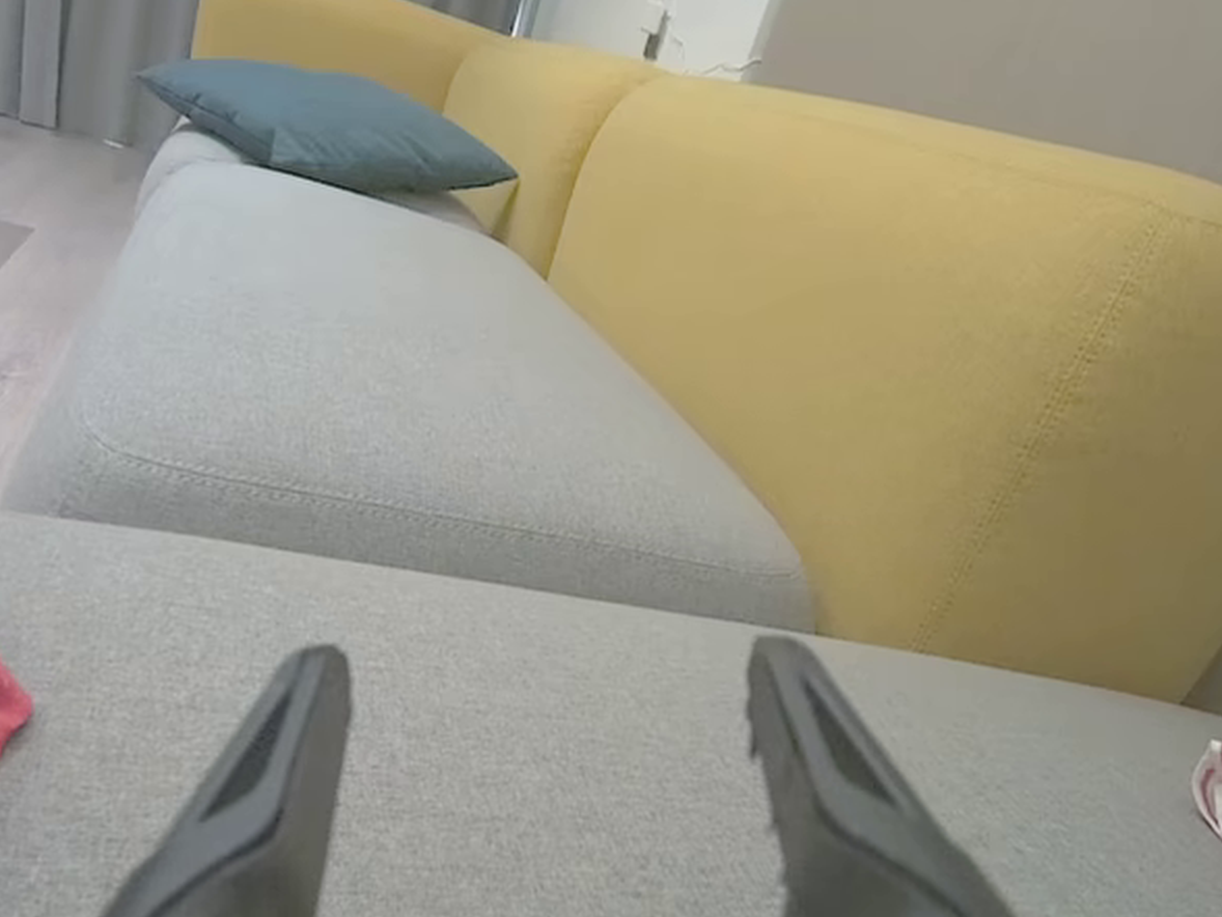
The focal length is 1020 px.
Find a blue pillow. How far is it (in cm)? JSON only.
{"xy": [322, 127], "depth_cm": 156.8}
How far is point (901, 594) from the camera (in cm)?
76.3
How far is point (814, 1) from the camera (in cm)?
165.0
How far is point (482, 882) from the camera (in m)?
0.29
